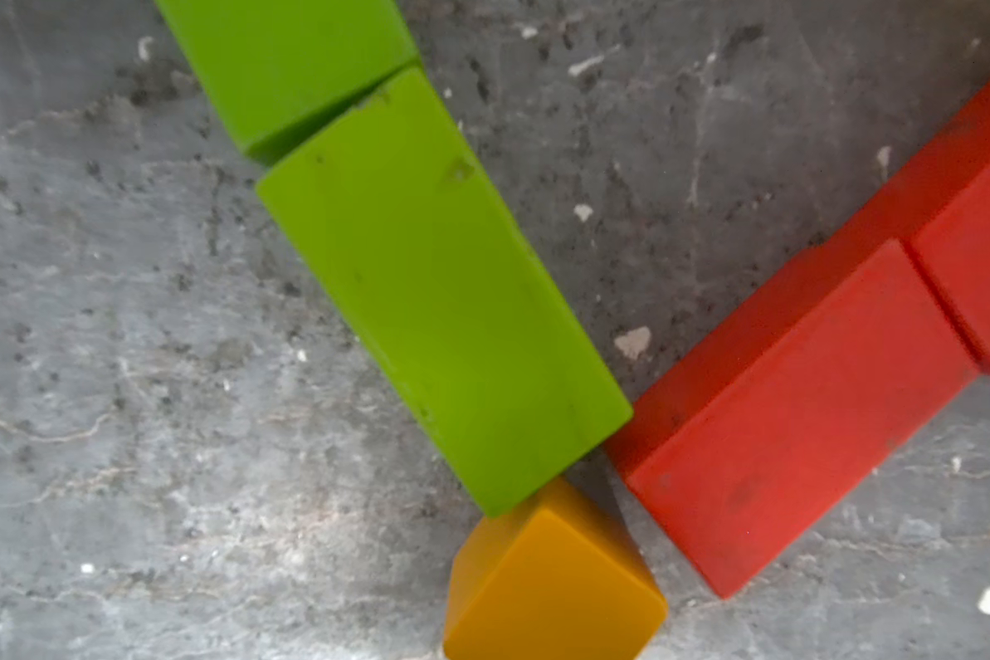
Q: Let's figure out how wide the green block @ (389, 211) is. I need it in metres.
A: 0.029 m
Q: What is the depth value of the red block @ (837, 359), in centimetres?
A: 9.4 cm
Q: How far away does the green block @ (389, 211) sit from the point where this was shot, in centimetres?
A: 8.3 cm
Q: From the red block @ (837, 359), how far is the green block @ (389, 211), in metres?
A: 0.076 m
